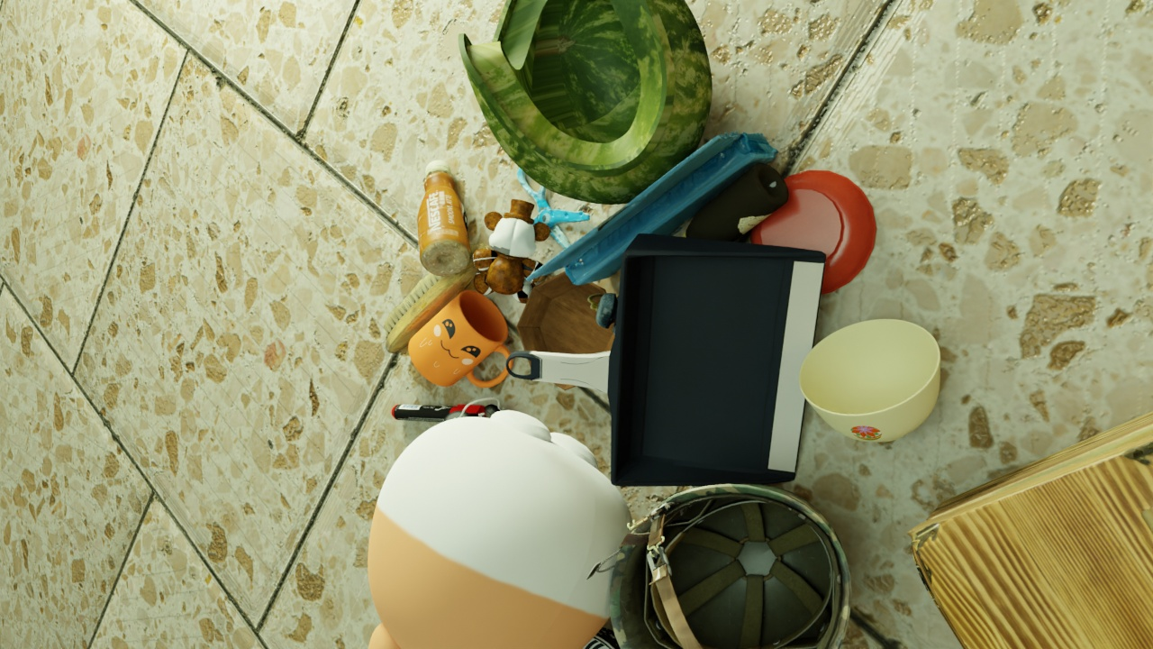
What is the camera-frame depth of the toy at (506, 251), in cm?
95.2
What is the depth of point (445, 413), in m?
1.042
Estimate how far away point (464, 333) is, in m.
0.959
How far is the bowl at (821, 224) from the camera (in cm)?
78.7
